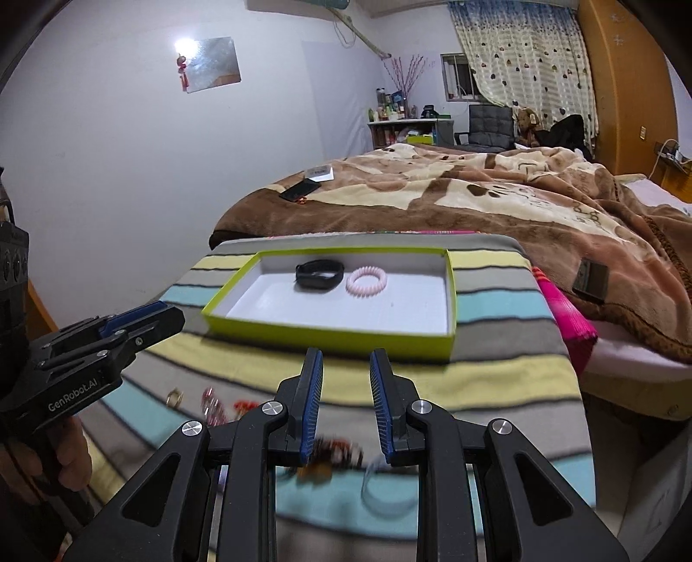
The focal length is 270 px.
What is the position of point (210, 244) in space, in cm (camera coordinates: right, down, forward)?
(-53.1, -18.1, 95.3)

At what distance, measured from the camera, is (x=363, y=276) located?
34.7cm

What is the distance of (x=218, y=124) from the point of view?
50.07 inches

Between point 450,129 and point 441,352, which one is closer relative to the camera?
point 441,352

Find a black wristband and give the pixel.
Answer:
(319,273)

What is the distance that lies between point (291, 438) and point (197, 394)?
21.7 centimetres

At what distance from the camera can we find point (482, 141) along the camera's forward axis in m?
1.857

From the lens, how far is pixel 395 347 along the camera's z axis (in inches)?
8.91

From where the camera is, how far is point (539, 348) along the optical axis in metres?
0.201

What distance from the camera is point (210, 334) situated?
30.2 centimetres

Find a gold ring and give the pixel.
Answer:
(175, 397)

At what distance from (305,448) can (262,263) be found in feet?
1.191

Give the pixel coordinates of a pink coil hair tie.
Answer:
(366, 281)

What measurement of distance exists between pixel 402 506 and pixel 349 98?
8.722 ft

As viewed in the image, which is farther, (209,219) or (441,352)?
(209,219)

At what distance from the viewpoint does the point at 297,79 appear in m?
1.539

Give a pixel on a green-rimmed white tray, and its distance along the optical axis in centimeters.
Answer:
(329, 335), 23.9 centimeters

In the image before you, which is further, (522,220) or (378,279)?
(522,220)

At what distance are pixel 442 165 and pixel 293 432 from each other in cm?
115.6

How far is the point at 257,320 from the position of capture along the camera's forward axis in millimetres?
256

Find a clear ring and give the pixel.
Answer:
(385, 489)

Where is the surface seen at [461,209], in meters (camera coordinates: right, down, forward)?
(0.318, -0.219, 0.649)
